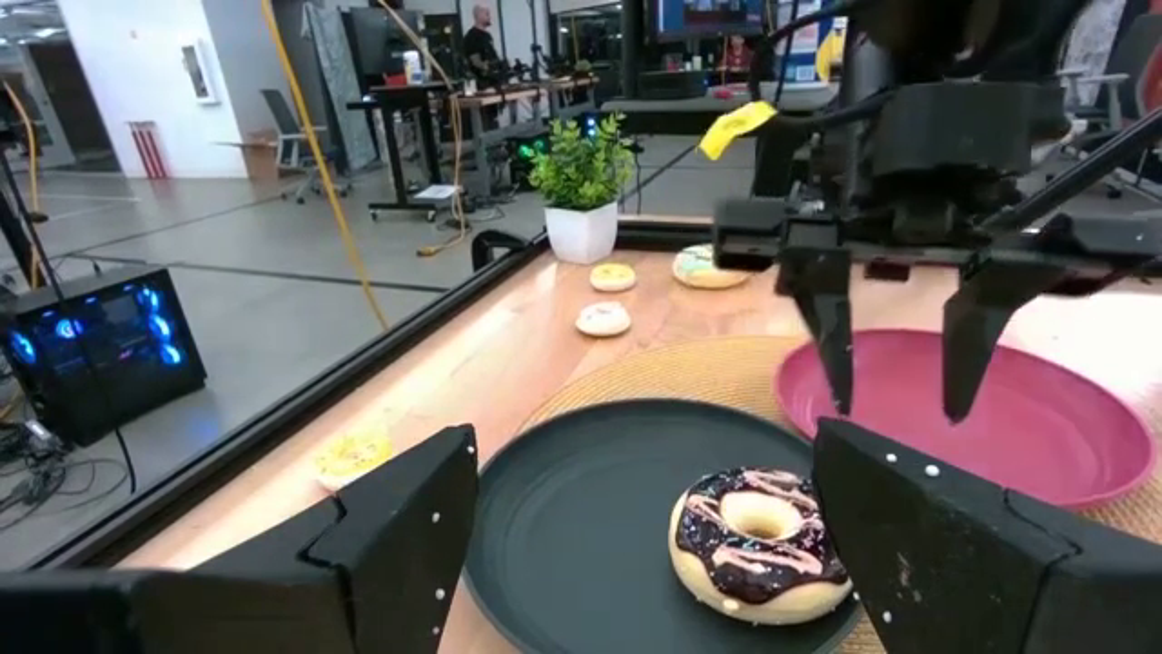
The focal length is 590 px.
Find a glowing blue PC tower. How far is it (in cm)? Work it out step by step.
Location: (100, 346)
Edges: (70, 280), (138, 416)
Size in the image = √((138 - 70)² + (416 - 280)²) = 152 px
Physical size ≈ 55.0 cm
Distance from the camera = focal length × physical size / size in the image = 590 × 55.0 / 152 = 213.5 cm
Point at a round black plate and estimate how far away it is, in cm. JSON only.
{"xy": [581, 527], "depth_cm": 30.3}
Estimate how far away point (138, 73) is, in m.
5.04
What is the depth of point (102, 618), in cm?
3.5
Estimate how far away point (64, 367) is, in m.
2.03
